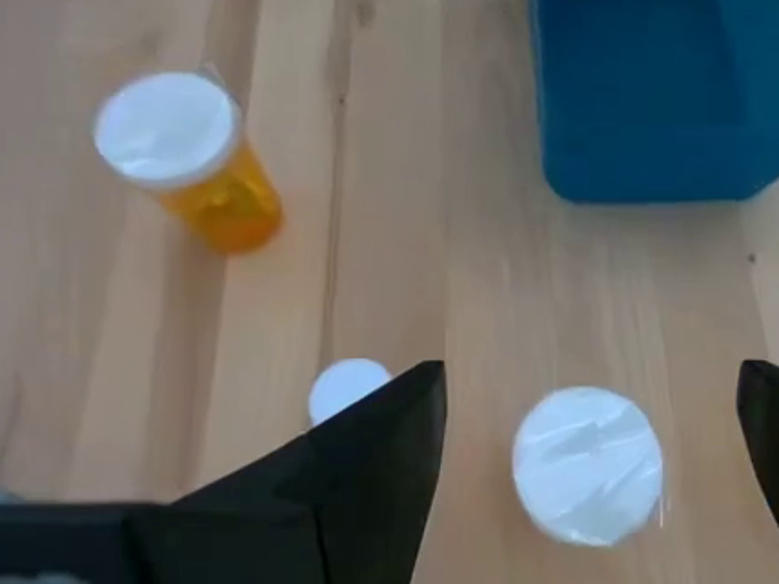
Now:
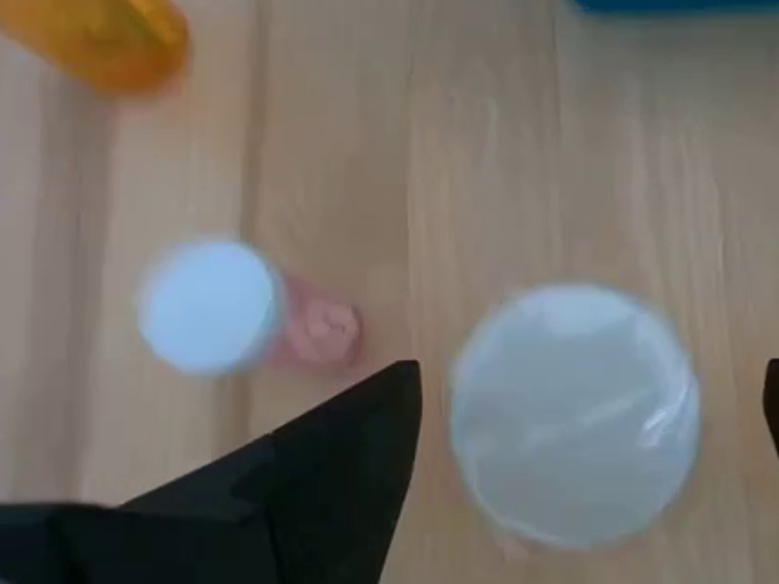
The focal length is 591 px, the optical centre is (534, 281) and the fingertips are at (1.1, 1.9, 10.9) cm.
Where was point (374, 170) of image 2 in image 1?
[421, 307]
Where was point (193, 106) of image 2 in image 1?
[285, 262]
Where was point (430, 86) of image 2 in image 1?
[460, 248]
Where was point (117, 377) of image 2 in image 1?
[219, 461]
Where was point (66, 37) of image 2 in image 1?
[198, 211]
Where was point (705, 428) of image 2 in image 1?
[661, 486]
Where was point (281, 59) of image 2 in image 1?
[351, 228]
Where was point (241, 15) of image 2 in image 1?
[320, 195]
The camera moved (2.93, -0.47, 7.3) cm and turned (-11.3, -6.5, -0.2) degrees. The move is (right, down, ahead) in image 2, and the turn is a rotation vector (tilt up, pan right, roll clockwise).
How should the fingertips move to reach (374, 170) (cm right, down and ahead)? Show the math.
Same point in image 1: (421, 307)
Lens distortion: small
With the camera's turn undone = (421, 307) rotated by (11.3, 6.5, 0.2) degrees = (489, 190)
Disparity in x = 489 − 374 = 115 px
Pixels from centre = 489 − 534 = -45 px
Depth = (focal length × move right − pixels from centre × move ahead) ÷ disparity = (591 × 2.93 − (-45) × 7.3) ÷ 115 = (1731.63 − (-328.5)) ÷ 115 = 2060.13 ÷ 115 = 17.9 cm
Right of the camera = (x − centre x) × depth ÷ focal length = (374 − 534) × 17.9 ÷ 591 = -4.8 cm
Down from the camera = (y − centre y) × depth ÷ focal length = (170 − 281) × 17.9 ÷ 591 = -3.4 cm
From the fingertips = (right, down, depth) − fingertips = (-4.8, -3.4, 17.9) − (1.1, 1.9, 10.9) = (-5.9, -5.3, 7.0) cm
If I closed now, would that point be between the fingertips? no
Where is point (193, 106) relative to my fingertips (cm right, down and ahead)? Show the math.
Same point in image 1: (285, 262)
Lens distortion: small
With the camera's turn undone = (285, 262) rotated by (11.3, 6.5, 0.2) degrees = (356, 145)
Disparity in x = 356 − 193 = 163 px
Pixels from centre = 356 − 534 = -178 px
Depth = (focal length × move right − pixels from centre × move ahead) ÷ disparity = (591 × 2.93 − (-178) × 7.3) ÷ 163 = (1731.63 − (-1299.4)) ÷ 163 = 3031.03 ÷ 163 = 18.6 cm
Right of the camera ≈ -10.9 cm
Down from the camera ≈ -5.6 cm
From the fingertips = (right, down, depth) − fingertips = (-10.9, -5.6, 18.6) − (1.1, 1.9, 10.9) = (-12.0, -7.5, 7.7) cm
If I closed now, would that point be between the fingertips? no
